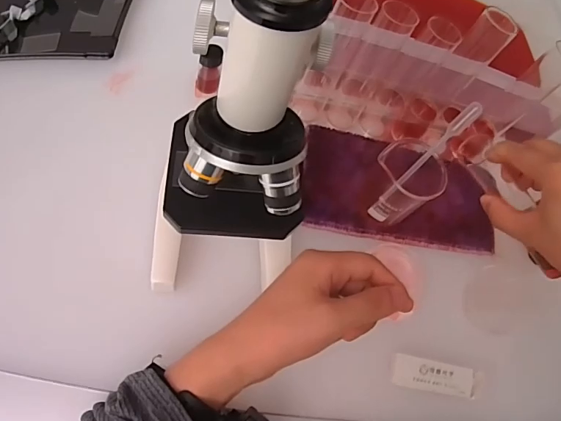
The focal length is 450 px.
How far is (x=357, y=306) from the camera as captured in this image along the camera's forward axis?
0.266 meters

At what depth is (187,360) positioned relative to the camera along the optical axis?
0.265 meters

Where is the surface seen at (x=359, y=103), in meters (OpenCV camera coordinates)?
(0.074, -0.104, 0.423)

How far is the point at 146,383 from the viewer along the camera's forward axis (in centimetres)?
25.2

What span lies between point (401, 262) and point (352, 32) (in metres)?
0.205

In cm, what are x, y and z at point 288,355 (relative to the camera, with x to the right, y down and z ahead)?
(0.4, 8.6, 25.9)

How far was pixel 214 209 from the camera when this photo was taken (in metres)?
0.271

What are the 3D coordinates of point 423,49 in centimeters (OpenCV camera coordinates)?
(11.5, -13.7, 34.6)

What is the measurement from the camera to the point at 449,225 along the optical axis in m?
0.421

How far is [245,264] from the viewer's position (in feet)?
1.205

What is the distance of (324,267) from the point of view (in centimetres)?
28.2

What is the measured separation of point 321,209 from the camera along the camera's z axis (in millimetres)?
397

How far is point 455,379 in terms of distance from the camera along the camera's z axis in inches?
13.83
